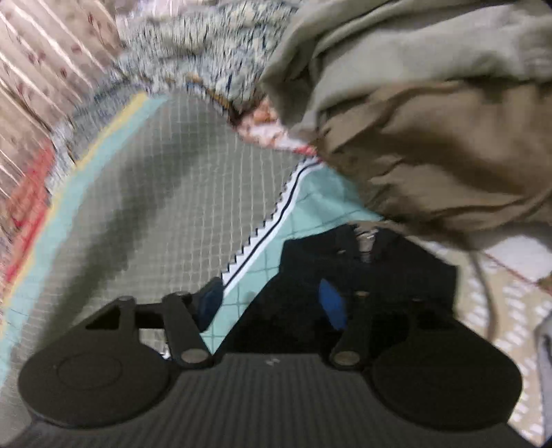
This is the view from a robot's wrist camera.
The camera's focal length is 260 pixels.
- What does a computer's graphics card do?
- It processes and produces the images shown on the screen.
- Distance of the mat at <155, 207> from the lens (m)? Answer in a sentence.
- The picture puts the mat at <155, 207> at a depth of 0.22 m.
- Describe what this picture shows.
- A black two-fingered gripper reaches toward a dark piece of cloth, surrounded by grey, brown and patterned fabrics, including a grey ribbed one with a teal border.
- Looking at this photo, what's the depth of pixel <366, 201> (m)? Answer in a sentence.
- The picture puts pixel <366, 201> at a depth of 0.17 m.
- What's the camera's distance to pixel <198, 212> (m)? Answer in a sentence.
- The distance between the lens and pixel <198, 212> is 0.23 m.
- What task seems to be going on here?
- The gripper seems to be picking up or handling a piece of dark cloth.
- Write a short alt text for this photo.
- A black gripper over a dark cloth among assorted fabrics.
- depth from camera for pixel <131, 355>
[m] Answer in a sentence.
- The estimated depth of pixel <131, 355> from the camera is 0.05 m.
